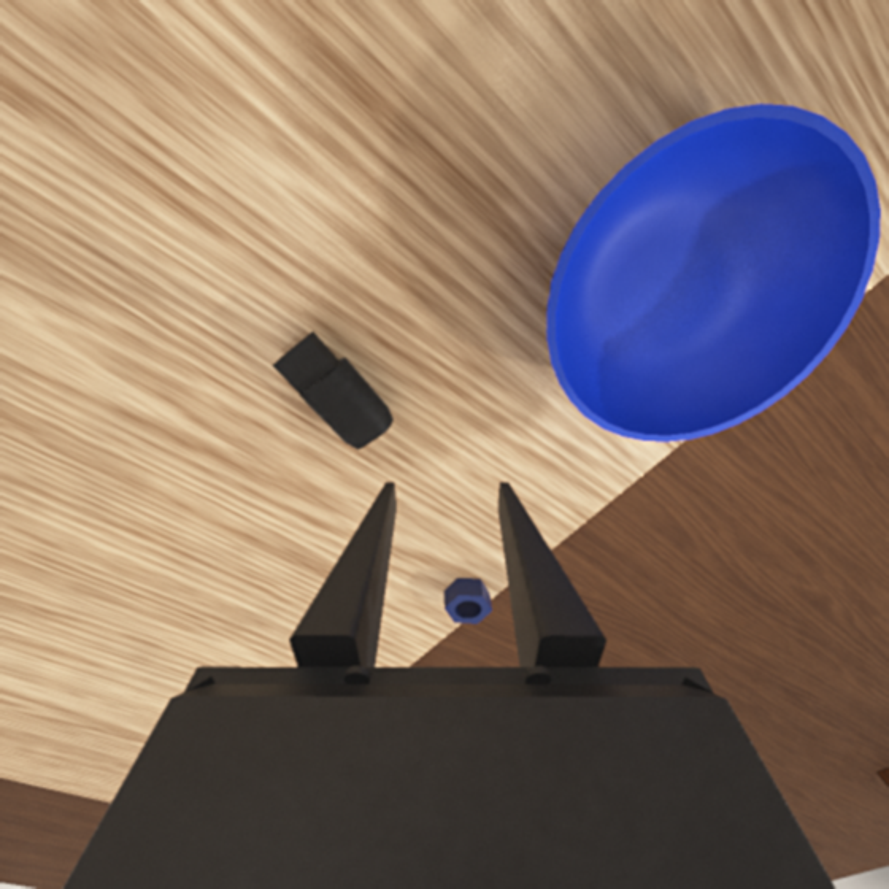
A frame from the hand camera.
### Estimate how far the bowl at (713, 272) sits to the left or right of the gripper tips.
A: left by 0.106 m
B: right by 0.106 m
B

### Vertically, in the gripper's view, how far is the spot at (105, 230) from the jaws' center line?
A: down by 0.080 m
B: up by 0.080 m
B

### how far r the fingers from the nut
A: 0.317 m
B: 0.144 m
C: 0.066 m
B

